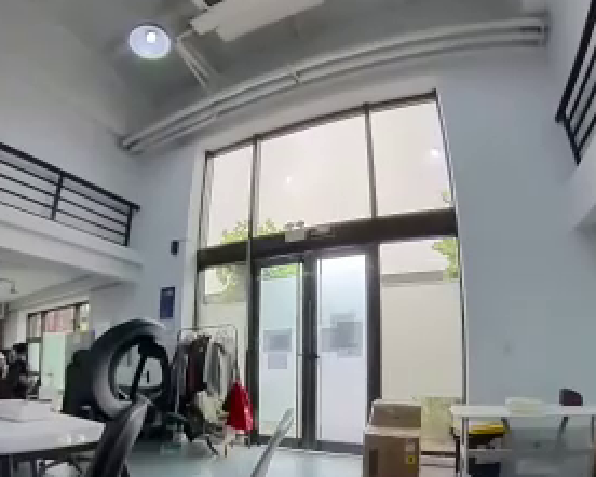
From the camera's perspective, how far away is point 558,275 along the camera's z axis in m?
2.90

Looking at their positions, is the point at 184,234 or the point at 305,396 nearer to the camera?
the point at 305,396

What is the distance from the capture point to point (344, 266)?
4188mm

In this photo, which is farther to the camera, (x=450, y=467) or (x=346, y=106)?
(x=346, y=106)

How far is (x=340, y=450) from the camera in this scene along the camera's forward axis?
11.164ft

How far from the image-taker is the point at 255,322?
4.39 m

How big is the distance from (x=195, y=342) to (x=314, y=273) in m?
1.82

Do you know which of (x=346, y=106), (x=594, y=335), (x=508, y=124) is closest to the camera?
(x=594, y=335)

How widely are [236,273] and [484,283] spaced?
3.26 meters

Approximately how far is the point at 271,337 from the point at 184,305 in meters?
1.40

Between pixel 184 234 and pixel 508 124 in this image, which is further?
pixel 184 234

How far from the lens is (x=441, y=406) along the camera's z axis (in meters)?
3.18

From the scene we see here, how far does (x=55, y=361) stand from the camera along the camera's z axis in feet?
18.72

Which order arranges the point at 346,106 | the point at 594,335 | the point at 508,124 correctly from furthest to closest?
the point at 346,106, the point at 508,124, the point at 594,335

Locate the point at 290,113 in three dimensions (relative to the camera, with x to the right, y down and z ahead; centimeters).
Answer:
(-11.2, -187.0, 497.1)

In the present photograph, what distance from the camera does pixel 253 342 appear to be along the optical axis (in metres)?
4.28

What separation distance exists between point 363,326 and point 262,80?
12.059ft

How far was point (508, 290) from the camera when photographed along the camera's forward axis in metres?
3.06

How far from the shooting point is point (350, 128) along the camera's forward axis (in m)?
4.83

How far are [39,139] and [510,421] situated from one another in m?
6.79

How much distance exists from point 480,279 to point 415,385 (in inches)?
55.80

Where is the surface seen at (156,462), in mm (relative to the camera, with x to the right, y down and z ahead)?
(-1664, 2447, 2926)

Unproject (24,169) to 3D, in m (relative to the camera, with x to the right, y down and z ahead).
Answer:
(-3.744, -1.194, 3.954)
